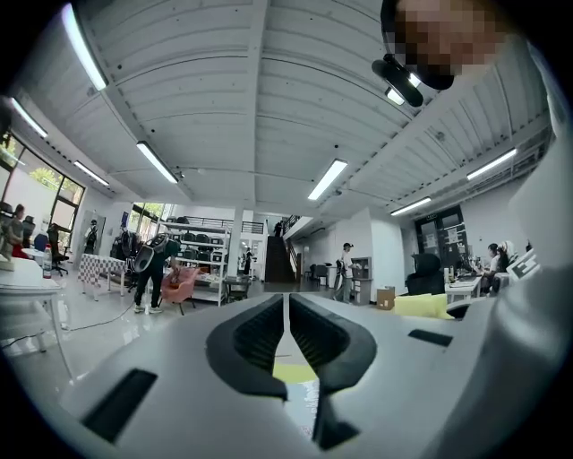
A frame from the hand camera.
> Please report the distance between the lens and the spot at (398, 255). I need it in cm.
Depth: 340.7cm.
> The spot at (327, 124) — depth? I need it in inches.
About 57.7in.
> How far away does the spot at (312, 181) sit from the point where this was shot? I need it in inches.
It's 108.4in away.
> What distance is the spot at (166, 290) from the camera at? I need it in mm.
1840mm from the camera.
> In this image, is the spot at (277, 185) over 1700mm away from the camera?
Yes.
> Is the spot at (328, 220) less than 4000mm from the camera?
No.
